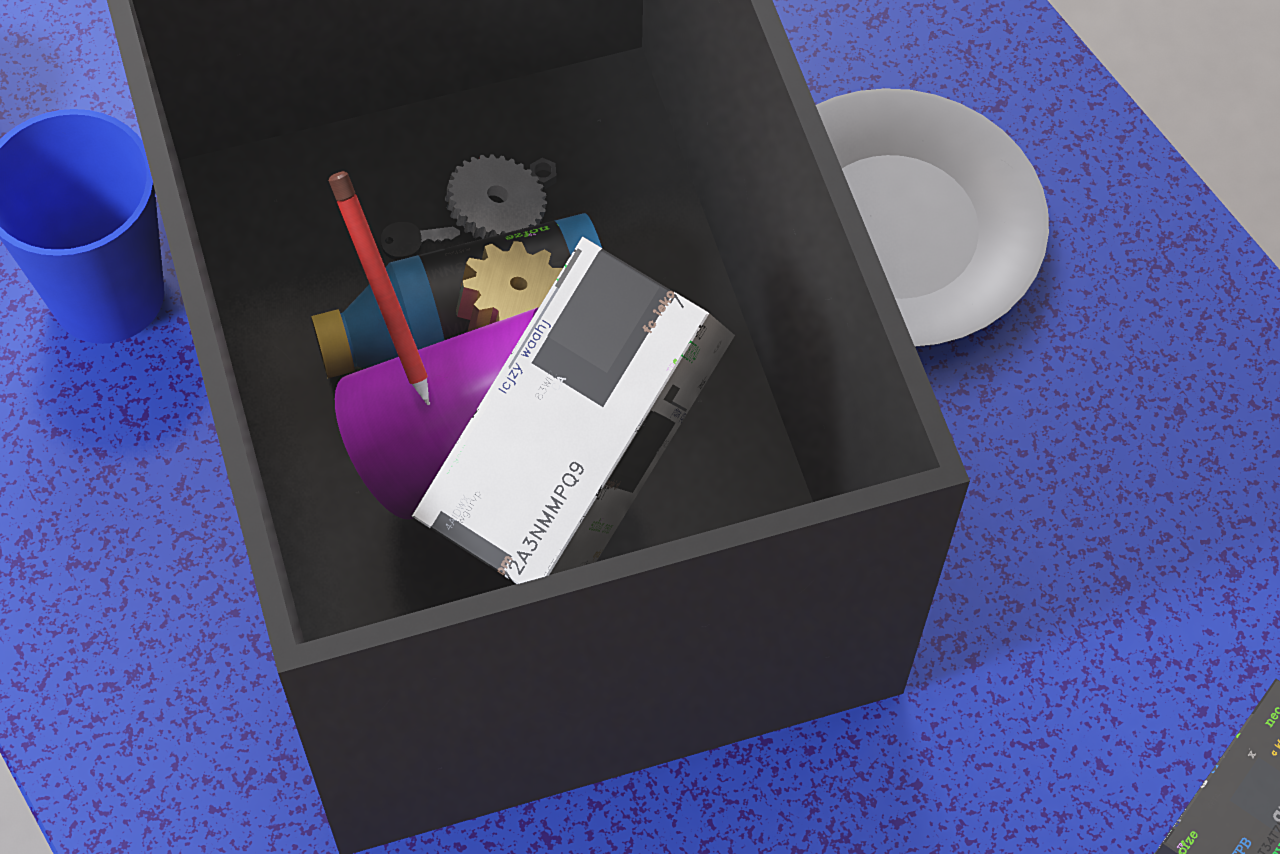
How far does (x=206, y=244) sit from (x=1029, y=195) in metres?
0.406

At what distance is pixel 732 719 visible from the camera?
1027 millimetres

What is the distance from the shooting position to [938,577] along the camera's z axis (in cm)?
95.1

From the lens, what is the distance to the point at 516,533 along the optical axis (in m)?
0.927

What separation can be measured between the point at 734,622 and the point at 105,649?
0.316 metres

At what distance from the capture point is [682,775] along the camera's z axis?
1049 millimetres

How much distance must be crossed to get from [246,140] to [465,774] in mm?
376

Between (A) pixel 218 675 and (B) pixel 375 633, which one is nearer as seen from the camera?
(B) pixel 375 633

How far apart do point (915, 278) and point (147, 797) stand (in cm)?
43.9

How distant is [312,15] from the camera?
1121 mm

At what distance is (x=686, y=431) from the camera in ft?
3.686

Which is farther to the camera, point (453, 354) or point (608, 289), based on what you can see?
point (453, 354)

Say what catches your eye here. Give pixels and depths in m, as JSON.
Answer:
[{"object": "box", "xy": [574, 419], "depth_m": 0.926}, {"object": "gear", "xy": [501, 184], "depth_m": 1.169}]

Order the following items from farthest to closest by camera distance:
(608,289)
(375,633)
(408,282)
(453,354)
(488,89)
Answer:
(488,89) > (408,282) > (453,354) > (608,289) > (375,633)

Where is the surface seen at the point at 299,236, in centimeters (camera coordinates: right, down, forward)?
(-16.8, -9.4, 117.0)

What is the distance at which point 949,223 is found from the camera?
1.177 m

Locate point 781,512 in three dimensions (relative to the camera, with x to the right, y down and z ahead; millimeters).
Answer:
(52, 31, 865)

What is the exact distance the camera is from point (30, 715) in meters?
1.058
